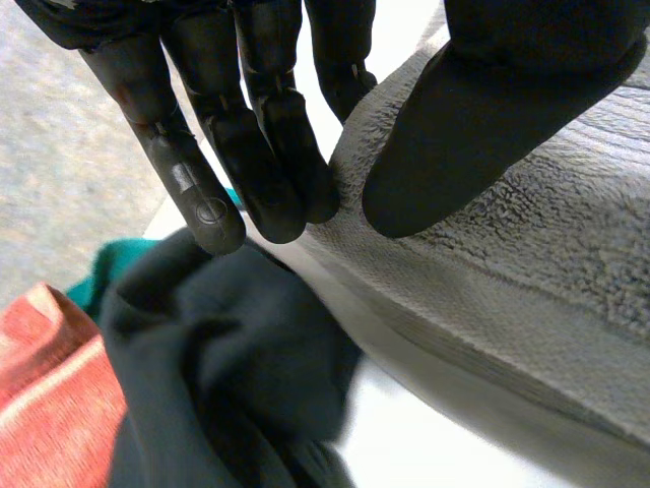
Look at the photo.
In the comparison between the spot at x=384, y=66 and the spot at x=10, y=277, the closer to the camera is the spot at x=384, y=66.
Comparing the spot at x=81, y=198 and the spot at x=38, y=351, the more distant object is the spot at x=81, y=198.
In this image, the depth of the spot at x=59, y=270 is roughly 59.1 cm.
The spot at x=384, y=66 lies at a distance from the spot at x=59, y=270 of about 55.0 cm.
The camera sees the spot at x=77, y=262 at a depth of 60.2 cm.
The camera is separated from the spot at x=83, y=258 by 60.5 cm.
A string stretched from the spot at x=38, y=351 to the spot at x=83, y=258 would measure 38.0 cm.
